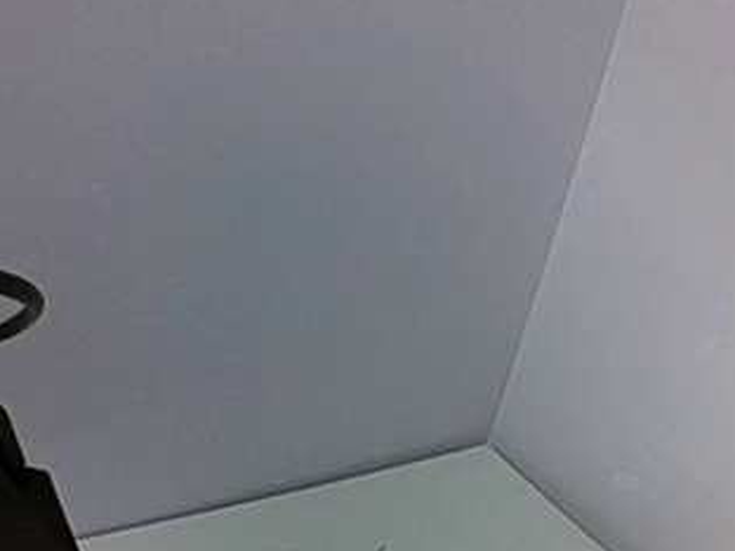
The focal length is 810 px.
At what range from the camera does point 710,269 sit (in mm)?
610

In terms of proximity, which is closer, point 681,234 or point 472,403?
point 681,234

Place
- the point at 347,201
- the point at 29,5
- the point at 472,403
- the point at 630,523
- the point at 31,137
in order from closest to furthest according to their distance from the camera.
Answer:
the point at 29,5, the point at 31,137, the point at 347,201, the point at 630,523, the point at 472,403

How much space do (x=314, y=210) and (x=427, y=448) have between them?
0.305m

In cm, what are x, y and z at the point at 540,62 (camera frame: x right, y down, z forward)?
(13.7, -17.5, 63.4)

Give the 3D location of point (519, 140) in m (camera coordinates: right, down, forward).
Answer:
(0.124, -0.113, 0.658)

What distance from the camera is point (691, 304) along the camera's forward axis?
24.61 inches

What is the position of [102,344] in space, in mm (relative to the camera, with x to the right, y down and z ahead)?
(-178, 44, 525)

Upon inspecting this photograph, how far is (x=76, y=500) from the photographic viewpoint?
0.562m

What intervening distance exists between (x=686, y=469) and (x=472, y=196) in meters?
0.293

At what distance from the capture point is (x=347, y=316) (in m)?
0.637

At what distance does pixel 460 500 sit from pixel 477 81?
1.227 ft

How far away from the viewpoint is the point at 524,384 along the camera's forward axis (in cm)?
78.2

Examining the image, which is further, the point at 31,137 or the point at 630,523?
the point at 630,523

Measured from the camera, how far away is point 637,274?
0.668 meters

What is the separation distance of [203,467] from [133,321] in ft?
0.502

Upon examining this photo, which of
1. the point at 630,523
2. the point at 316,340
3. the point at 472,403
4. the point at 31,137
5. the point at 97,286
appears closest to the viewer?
the point at 31,137

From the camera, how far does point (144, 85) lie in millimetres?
468

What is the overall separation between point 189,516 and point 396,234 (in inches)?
11.10

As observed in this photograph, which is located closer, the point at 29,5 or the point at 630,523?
the point at 29,5

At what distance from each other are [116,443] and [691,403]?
0.457 meters

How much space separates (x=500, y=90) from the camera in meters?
0.624

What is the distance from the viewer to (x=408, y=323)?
0.679m
